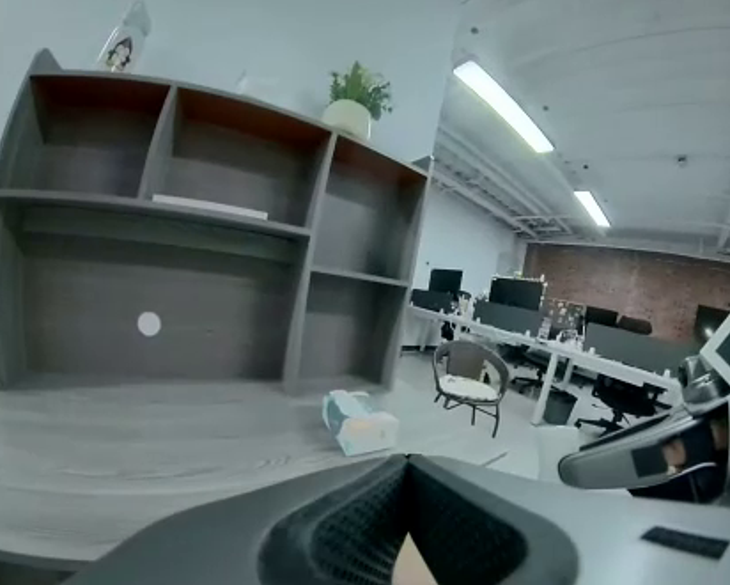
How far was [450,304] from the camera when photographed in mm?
3101

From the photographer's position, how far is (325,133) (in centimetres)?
50.6

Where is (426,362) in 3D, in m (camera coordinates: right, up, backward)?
(0.868, -1.001, -3.663)

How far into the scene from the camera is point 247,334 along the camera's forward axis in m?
0.58

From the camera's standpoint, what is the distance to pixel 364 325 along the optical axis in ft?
2.39

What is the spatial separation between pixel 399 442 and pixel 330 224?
0.50 m

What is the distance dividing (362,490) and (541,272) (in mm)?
5899

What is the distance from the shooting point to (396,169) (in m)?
0.61

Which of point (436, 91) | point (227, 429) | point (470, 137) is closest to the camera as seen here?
point (227, 429)

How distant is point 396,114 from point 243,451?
0.85 meters

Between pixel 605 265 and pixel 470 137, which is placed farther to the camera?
pixel 605 265

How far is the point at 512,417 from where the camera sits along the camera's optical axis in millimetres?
2051

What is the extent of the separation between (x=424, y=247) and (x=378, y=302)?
3.47 meters

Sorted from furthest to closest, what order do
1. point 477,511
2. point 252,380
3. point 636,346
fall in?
point 636,346 → point 252,380 → point 477,511

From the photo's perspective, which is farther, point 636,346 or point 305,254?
point 636,346

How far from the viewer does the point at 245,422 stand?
401 mm

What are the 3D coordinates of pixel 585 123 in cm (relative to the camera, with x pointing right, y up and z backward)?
(196.1, 166.5, -182.3)

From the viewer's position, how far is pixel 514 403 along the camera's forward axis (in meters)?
2.40

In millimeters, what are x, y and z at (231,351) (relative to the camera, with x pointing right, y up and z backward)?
(-304, -127, -572)

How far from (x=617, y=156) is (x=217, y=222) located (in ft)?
11.63

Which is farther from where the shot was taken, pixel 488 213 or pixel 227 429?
pixel 488 213

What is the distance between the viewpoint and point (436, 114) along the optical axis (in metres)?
0.76

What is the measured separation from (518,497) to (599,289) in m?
5.52
